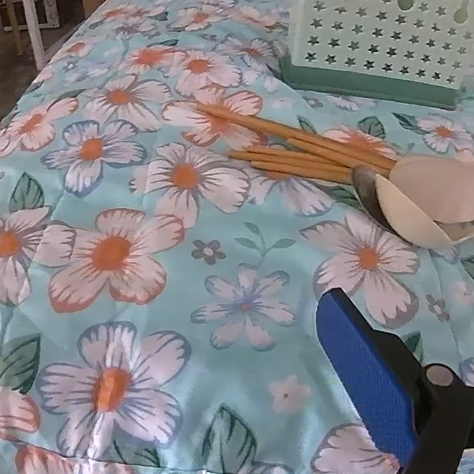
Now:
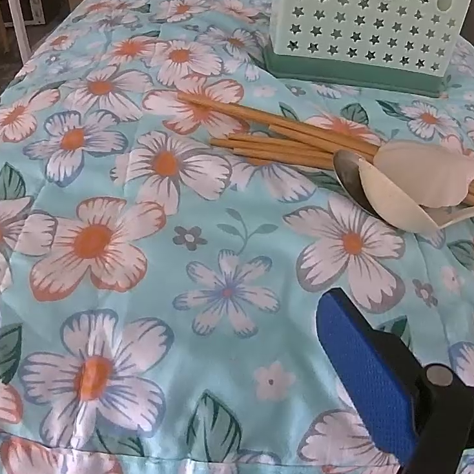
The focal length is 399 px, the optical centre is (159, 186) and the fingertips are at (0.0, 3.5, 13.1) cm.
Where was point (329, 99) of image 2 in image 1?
[346, 112]
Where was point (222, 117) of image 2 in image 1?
[240, 129]
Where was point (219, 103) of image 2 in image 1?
[237, 115]
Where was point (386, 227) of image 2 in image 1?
[401, 242]
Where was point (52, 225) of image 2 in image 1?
[71, 236]
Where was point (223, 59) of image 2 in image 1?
[241, 69]
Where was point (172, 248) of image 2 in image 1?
[191, 262]
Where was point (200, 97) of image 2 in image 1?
[219, 108]
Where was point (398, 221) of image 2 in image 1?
[413, 236]
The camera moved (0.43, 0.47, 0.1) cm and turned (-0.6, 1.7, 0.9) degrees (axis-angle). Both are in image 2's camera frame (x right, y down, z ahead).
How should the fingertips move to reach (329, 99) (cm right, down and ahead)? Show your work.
Match in image 1: (346, 112)
Lens distortion: too large to triangulate
Estimated depth ≈ 29.2 cm
Right of the camera ≈ 13.5 cm
Down from the camera ≈ -6.9 cm
From the fingertips = (right, down, depth) − fingertips = (13.5, -6.9, 29.2) − (0.0, 3.5, 13.1) = (13.5, -10.4, 16.1) cm
Between the fingers? no
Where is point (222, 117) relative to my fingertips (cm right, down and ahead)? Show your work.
Match in image 1: (240, 129)
Lens distortion: small
Without the rotation = (240, 129) rotated by (0.6, -1.7, -0.9) degrees = (227, 124)
Shift in y = 124 − 117 = 7 px, too small to triangulate
Estimated depth ≈ 27.7 cm
Right of the camera ≈ 4.5 cm
Down from the camera ≈ -4.9 cm
From the fingertips = (right, down, depth) − fingertips = (4.5, -4.9, 27.7) − (0.0, 3.5, 13.1) = (4.5, -8.4, 14.6) cm
Between the fingers? no
